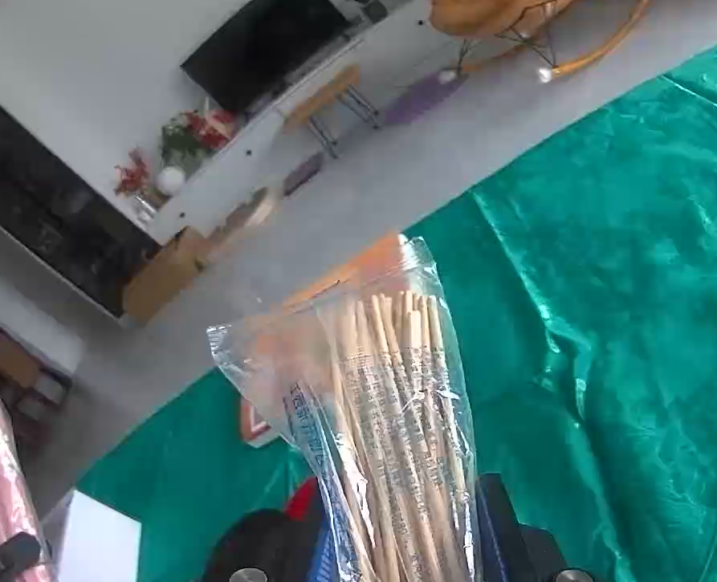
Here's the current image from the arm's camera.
Question: From the camera, how far is the spot at (77, 368)? [m] Tell me briefly.
Answer: 3.93m.

Question: Tell me the distance between the camera and the spot at (320, 261). [m] Tell me briefly.
Answer: Close to 1.92m.

Question: Work out how far the spot at (197, 100) is from the camera's viewpoint. [m] Tell me briefly.
Answer: About 2.71m from the camera.

Question: Say how far the spot at (197, 100) is from the spot at (77, 368). [m] Tell me briefly.
Answer: They're about 2.66m apart.

Question: Let me check the distance from the spot at (320, 261) to the spot at (276, 84). [m] Tell me briefly.
Answer: The distance is about 1.37m.

Question: The spot at (223, 209) vs the spot at (92, 360): is the first one nearer the camera?
Answer: Yep.

Question: Depth order question: does the spot at (14, 553) come after the spot at (276, 84) going away from the camera?
Answer: Nope.

Question: How far are the spot at (14, 553) and the spot at (223, 209) from each other? [m] Tell me briefly.
Answer: They're about 2.92m apart.

